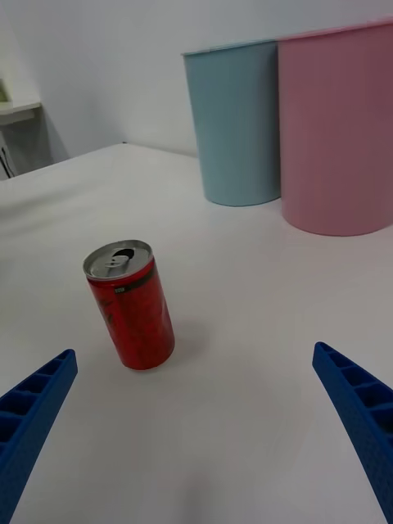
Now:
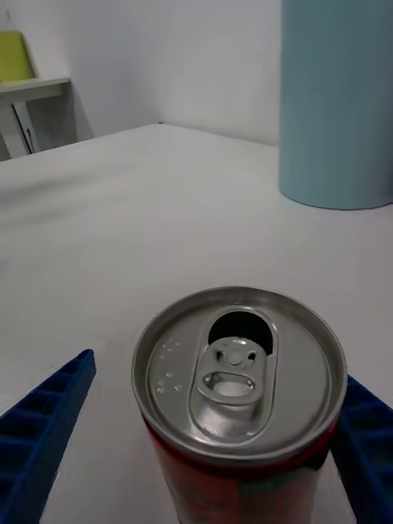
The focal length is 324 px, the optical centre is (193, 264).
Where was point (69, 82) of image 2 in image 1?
[40, 106]
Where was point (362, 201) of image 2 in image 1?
[255, 199]
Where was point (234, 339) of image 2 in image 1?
[120, 255]
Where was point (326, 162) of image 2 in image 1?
[227, 175]
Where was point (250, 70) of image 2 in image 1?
[186, 102]
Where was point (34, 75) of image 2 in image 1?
[7, 99]
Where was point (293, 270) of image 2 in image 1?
[201, 247]
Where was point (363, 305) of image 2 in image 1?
[235, 263]
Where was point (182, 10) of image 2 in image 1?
[131, 54]
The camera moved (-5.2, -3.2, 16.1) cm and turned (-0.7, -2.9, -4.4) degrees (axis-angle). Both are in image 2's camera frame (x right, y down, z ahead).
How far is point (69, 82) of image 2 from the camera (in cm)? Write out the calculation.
In image 1: (40, 106)
Lens distortion: small
With the camera's turn undone = (40, 106) rotated by (0.7, 2.9, 4.4) degrees = (71, 94)
Shift in y = 94 - 82 = 12 px
Pixels from centre = 94 - 264 = -170 px
Depth = (focal length × move down - pixels from centre × move ahead) / shift = (324 × (-3.2) - (-170) × 16.1) / 12 = (-1036.8 - (-2737)) / 12 = 1700.2 / 12 = 141.7 cm
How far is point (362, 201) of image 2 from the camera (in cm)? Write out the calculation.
In image 1: (255, 199)
Lens distortion: small
With the camera's turn undone = (255, 199) rotated by (0.7, 2.9, 4.4) degrees = (277, 200)
Shift in x = 277 - 362 = -85 px
Pixels from centre = 277 - 193 = 84 px
Depth = (focal length × move right - pixels from centre × move ahead) / shift = (324 × (-5.2) - 84 × 16.1) / (-85) = (-1684.8 - 1352.4) / (-85) = -3037.2 / (-85) = 35.7 cm
